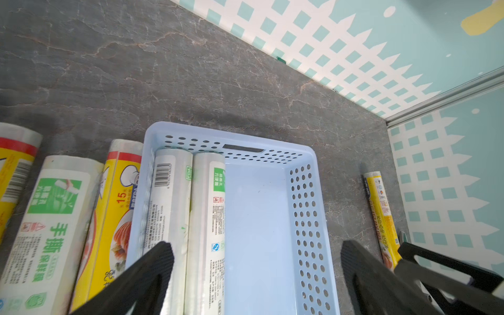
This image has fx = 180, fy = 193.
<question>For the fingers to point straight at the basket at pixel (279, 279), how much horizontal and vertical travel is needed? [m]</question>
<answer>Shift 0.042 metres right and 0.222 metres down.</answer>
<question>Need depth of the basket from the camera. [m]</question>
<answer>Somewhere near 0.295 metres.</answer>
